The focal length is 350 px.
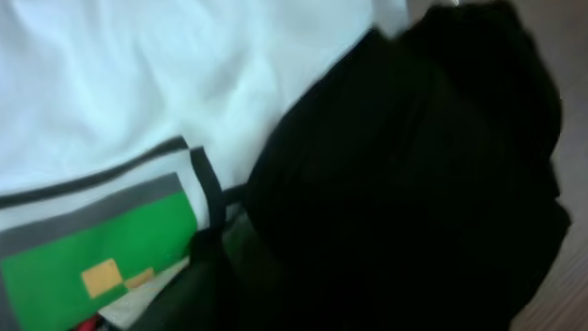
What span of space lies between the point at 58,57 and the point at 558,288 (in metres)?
0.331

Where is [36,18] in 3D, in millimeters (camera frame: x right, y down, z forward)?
(-79, -45, 103)

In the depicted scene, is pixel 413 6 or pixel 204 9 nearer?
pixel 204 9

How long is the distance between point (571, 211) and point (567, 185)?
19 mm

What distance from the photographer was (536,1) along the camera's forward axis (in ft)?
0.828

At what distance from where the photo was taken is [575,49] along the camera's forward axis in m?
0.258

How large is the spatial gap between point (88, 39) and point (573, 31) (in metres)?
0.317

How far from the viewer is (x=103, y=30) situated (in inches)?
4.17

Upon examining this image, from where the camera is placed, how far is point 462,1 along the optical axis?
24.3 centimetres

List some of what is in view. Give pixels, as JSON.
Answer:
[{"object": "black garment", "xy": [413, 176]}, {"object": "white garment", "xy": [156, 58]}]

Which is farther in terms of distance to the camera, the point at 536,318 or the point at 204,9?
the point at 536,318

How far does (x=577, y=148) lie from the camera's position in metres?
0.260

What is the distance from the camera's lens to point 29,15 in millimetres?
103

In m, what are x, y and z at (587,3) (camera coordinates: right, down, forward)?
(0.219, -0.121, 0.259)

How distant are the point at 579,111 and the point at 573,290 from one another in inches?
5.21

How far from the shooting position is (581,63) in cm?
25.9

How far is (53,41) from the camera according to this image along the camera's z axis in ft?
0.337

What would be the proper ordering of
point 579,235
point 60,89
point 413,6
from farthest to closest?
point 579,235
point 413,6
point 60,89
